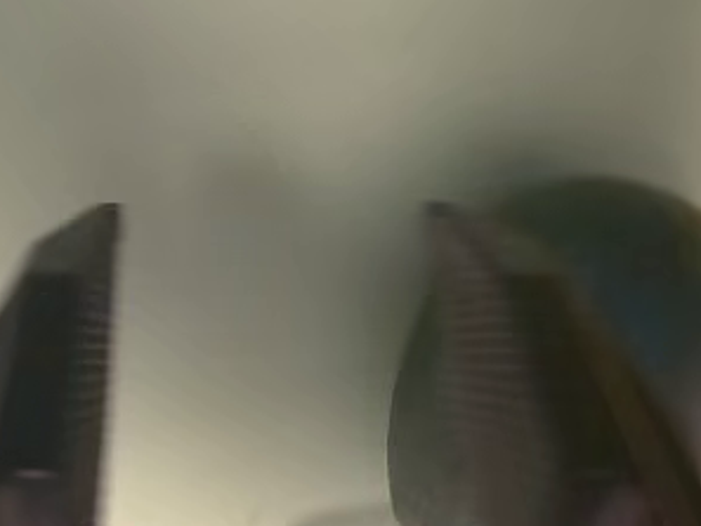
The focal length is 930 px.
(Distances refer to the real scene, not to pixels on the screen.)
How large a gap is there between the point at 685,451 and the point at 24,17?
0.124 m

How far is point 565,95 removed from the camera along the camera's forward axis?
19.6 centimetres

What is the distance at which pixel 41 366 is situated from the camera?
0.090m

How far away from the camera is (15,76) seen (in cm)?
16.0

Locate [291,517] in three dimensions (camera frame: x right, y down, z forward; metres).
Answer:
(-0.014, 0.059, 0.222)

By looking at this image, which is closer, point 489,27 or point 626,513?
point 626,513

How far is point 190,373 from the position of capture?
197 millimetres

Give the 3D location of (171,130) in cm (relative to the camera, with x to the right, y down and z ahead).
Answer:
(-3.4, -2.5, 17.3)

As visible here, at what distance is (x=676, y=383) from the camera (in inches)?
5.96

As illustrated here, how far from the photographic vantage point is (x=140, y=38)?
164 millimetres

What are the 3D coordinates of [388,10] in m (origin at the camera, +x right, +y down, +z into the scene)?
(0.007, -0.048, 0.176)

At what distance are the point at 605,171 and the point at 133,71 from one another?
0.337 ft

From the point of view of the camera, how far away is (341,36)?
176mm

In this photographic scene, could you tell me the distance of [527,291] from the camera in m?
0.106

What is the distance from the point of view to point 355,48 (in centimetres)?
17.8

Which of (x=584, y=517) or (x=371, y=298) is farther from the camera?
(x=371, y=298)

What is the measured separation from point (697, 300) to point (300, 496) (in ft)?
0.343

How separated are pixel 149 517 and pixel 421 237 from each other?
0.087 meters

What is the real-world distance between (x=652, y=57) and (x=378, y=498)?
0.115m

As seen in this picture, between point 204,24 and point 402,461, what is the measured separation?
0.106 m

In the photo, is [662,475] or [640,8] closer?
[662,475]
